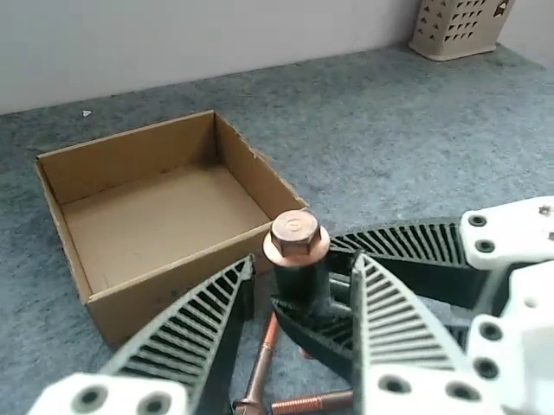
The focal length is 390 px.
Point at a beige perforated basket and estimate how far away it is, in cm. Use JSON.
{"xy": [454, 26], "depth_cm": 56.2}
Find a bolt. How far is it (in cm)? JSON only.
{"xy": [295, 238], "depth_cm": 11.7}
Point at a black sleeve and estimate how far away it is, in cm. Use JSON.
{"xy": [302, 281], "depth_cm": 12.5}
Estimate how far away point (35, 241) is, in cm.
30.5
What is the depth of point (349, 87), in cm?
51.7
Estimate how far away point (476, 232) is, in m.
0.125
